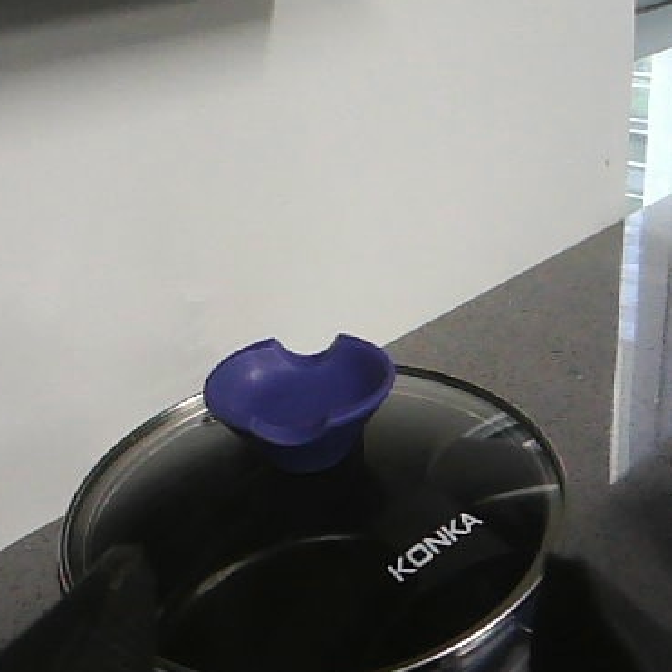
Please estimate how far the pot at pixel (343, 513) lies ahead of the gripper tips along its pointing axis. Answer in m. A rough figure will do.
Roughly 0.14 meters.

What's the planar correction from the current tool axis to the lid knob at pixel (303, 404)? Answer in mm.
Left 13 millimeters / down 43 millimeters.

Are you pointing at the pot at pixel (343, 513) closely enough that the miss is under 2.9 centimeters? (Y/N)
N.

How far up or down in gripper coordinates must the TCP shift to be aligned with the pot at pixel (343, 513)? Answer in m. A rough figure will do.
Down 0.07 meters.

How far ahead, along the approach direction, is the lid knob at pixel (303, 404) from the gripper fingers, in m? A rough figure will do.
Roughly 0.17 meters.

